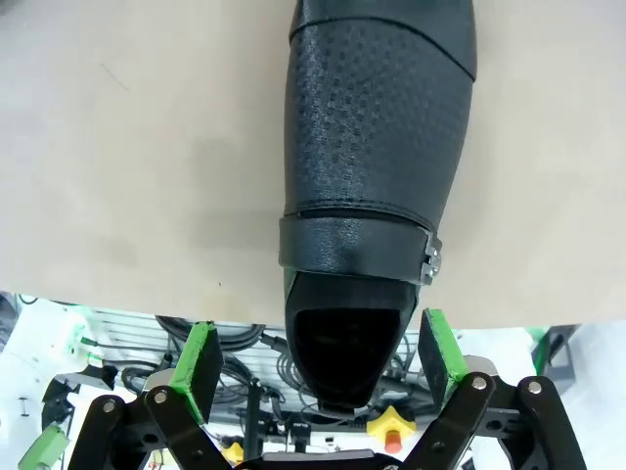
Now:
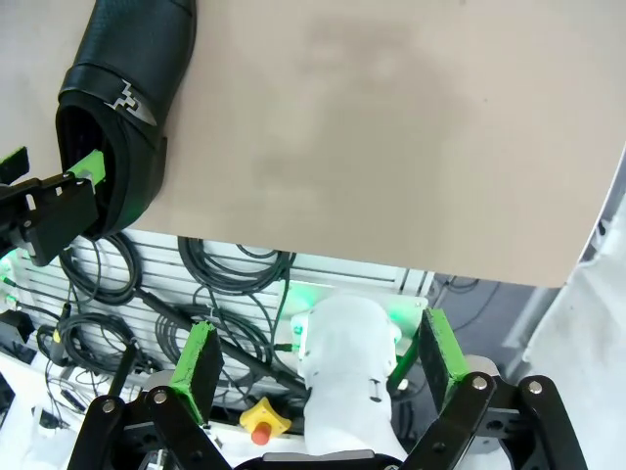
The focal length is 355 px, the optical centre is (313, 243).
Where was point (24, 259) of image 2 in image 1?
[101, 313]
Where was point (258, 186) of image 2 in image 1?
[496, 281]
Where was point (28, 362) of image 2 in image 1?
hidden
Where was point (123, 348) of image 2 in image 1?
[234, 381]
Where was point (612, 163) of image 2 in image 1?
out of view
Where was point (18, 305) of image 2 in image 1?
[103, 362]
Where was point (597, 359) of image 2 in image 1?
out of view
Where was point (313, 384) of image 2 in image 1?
hidden
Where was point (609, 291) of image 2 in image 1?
out of view
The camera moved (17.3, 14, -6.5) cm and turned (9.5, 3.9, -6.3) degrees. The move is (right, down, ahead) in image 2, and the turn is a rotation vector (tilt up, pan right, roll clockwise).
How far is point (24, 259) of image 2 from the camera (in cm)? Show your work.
In image 1: (101, 313)
Lens distortion: too large to triangulate
Depth by eye ≈ 58.5 cm
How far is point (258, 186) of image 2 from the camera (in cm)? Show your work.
In image 1: (496, 281)
Lens distortion: too large to triangulate
Depth by eye ≈ 32.2 cm
